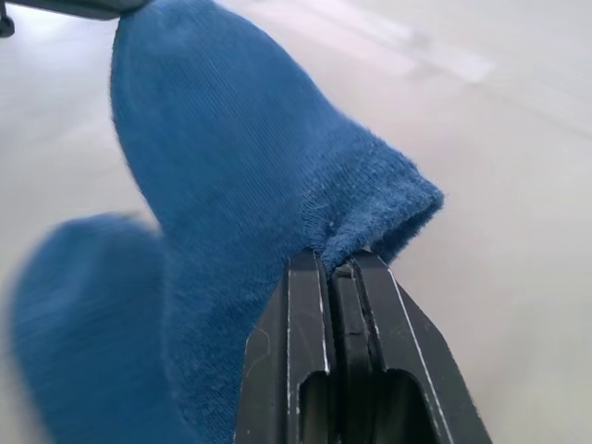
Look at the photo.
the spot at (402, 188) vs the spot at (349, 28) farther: The spot at (349, 28)
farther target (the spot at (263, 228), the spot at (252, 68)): The spot at (252, 68)
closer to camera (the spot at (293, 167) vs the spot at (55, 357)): The spot at (293, 167)
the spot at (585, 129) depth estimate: 0.223 m
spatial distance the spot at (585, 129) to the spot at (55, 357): 0.304 m
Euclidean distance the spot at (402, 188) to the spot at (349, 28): 0.224 m
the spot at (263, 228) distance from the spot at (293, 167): 0.021 m
